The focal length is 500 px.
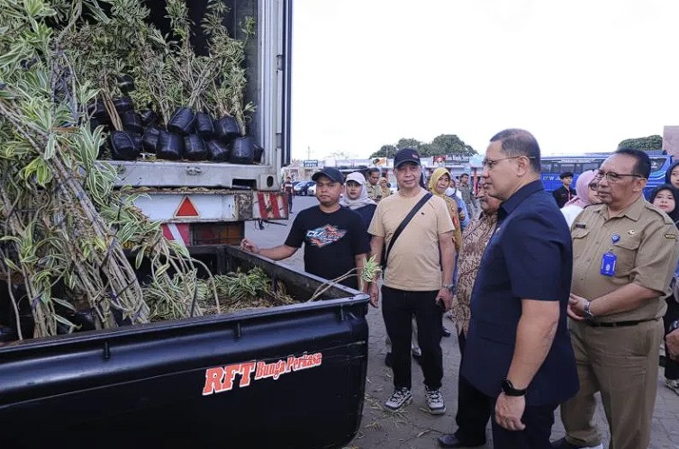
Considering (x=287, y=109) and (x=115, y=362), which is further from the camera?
(x=287, y=109)

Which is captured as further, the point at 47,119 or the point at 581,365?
the point at 581,365

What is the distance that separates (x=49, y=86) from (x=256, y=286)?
4.97ft

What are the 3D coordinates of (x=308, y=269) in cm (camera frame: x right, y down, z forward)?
(-24, 35, 382)

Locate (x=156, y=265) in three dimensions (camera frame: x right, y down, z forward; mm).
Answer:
(-815, 184, 2211)

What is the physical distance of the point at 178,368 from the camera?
1643 millimetres

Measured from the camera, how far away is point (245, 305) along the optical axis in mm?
2922

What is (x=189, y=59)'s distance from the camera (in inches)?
173

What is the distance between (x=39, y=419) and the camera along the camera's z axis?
143 centimetres

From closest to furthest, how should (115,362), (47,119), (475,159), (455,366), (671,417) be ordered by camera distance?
(115,362) < (47,119) < (671,417) < (455,366) < (475,159)

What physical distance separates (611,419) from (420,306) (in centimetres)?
137

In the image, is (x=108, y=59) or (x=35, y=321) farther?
(x=108, y=59)

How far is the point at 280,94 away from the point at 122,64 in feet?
4.57

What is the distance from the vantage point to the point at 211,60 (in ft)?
14.1

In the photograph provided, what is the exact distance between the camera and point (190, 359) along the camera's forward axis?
1.67m

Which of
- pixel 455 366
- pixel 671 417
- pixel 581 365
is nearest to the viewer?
pixel 581 365

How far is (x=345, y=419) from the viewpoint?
2033 millimetres

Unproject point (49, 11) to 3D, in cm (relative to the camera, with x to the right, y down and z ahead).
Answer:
(-131, -96, 224)

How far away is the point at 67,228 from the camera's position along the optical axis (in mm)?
2004

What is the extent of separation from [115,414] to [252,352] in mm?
470

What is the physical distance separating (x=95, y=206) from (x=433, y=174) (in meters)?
3.92

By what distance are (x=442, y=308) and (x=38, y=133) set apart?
2.74 meters

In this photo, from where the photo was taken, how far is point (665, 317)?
4.06 meters
